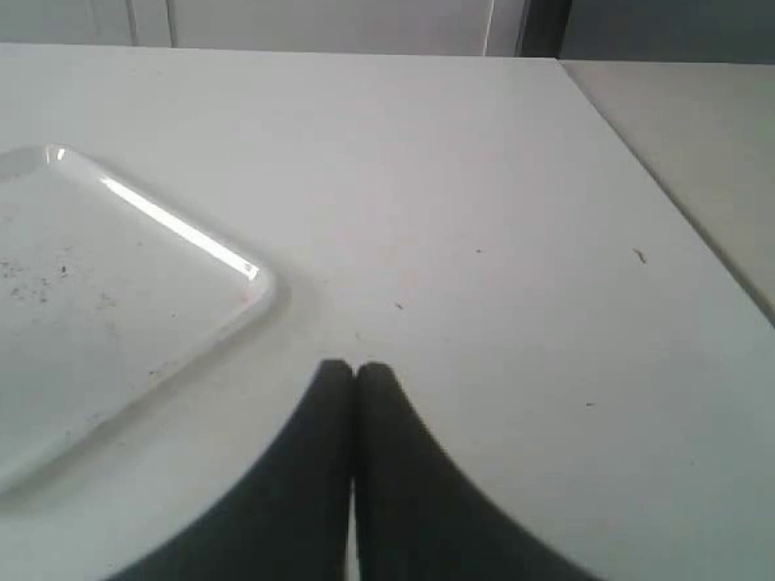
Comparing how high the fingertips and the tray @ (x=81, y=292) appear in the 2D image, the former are lower.
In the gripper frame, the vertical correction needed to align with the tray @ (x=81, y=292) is 9 cm down.
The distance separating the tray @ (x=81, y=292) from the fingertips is 29 cm.
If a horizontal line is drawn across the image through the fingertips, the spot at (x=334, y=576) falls below it.
